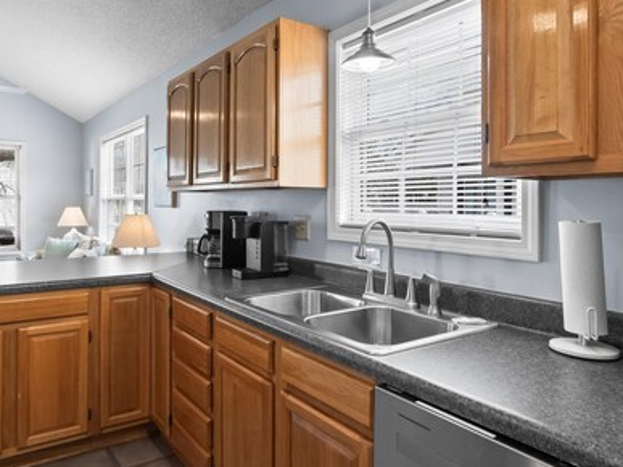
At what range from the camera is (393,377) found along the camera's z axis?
1230 millimetres

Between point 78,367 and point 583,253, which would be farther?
point 78,367

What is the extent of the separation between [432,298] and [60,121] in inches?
256

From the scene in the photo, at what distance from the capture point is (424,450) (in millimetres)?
1173

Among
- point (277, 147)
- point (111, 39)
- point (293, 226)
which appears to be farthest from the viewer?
point (111, 39)

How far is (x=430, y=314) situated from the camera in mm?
1780

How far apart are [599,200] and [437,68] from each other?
777 mm

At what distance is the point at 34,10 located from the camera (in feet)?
12.1

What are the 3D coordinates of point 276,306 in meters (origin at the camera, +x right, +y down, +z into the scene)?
(-0.16, 0.31, 2.12)

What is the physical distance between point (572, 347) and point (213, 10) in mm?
2754

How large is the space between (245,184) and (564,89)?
5.11 feet

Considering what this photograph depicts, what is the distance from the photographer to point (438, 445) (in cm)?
113

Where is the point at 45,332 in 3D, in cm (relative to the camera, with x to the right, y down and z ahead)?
(-129, 48, 225)

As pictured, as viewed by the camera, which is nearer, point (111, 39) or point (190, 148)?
point (190, 148)

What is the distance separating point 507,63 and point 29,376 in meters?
2.37

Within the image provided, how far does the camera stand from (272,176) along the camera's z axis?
7.32ft

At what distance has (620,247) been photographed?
4.76ft

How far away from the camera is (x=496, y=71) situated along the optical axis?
135cm

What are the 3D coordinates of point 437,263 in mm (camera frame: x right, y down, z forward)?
(477, 109, 1957)

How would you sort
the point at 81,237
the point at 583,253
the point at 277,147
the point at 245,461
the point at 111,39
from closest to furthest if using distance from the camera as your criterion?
1. the point at 583,253
2. the point at 245,461
3. the point at 277,147
4. the point at 111,39
5. the point at 81,237

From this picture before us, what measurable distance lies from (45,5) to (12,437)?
10.4 ft

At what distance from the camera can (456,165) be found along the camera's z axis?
1900mm

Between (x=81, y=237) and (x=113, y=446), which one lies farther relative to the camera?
(x=81, y=237)
